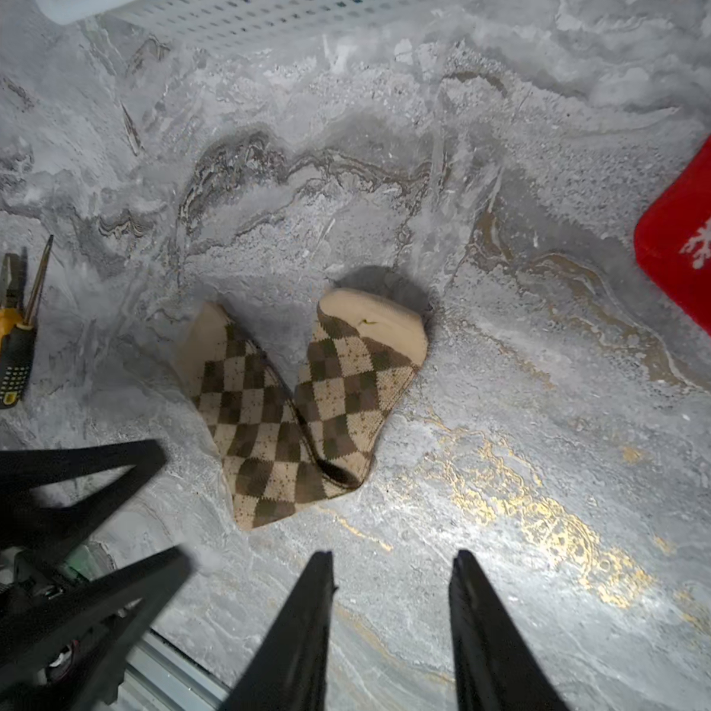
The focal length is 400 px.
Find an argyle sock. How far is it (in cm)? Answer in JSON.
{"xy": [370, 342], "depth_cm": 24.4}
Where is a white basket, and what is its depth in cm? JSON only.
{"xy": [224, 25], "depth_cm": 26.4}
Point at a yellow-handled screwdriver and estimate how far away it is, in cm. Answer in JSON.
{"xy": [10, 322], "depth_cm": 43.8}
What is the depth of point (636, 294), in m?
0.186
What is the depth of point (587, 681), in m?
0.196
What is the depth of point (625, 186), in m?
0.187
